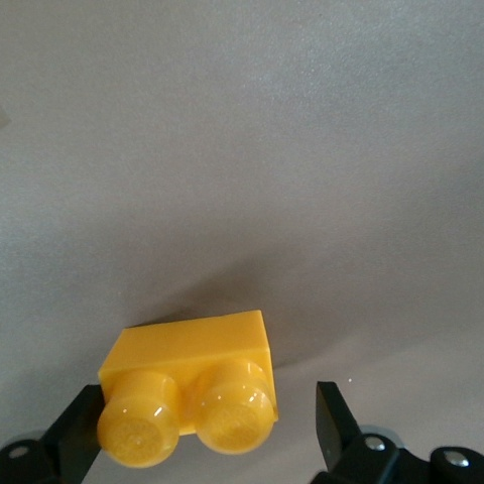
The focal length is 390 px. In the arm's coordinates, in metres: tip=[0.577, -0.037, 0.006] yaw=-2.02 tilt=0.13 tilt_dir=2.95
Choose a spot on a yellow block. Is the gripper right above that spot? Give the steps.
Yellow block: pixel (197, 375)
Spot straight below the gripper: (212, 394)
Offset right in the picture ≈ -0.004 m
Offset up in the picture ≈ 0.022 m
Picture right, in the arm's axes = (cos(yaw), sin(yaw)) = (cos(-2.02), sin(-2.02)) = (-0.434, -0.901)
Picture up, in the arm's axes = (-sin(yaw), cos(yaw)) = (0.901, -0.434)
Move = offset right · picture right + offset up · picture up = -0.004 · (-0.434, -0.901) + 0.022 · (0.901, -0.434) = (0.022, -0.006) m
Target = tip + move = (0.577, -0.037) + (0.022, -0.006) = (0.599, -0.043) m
Length of the move = √(0.022² + (-0.006)²) = 0.023 m
Lined up (within 0.02 m)? 0.023 ≥ 0.02, so no
